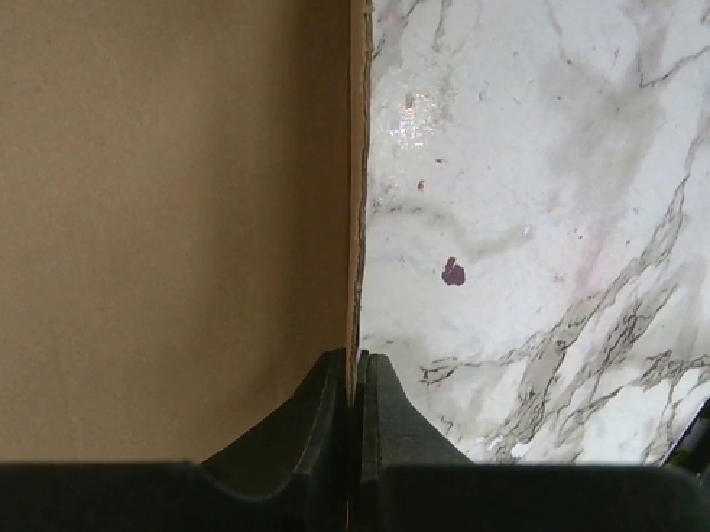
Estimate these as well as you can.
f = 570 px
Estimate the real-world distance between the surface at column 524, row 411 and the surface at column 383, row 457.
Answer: About 0.137 m.
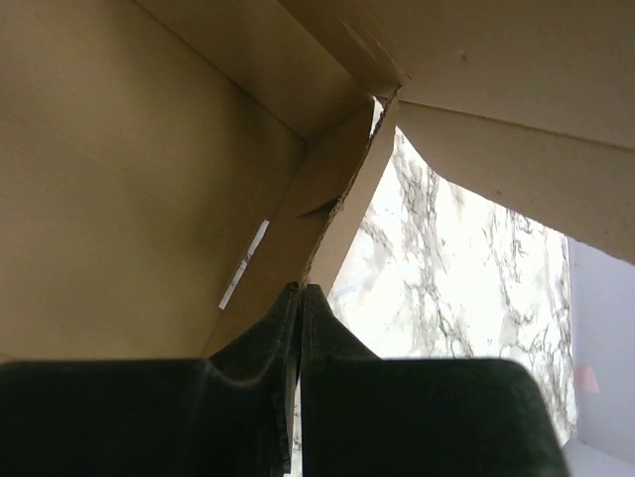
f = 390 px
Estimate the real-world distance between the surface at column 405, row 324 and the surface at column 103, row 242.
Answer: About 0.239 m.
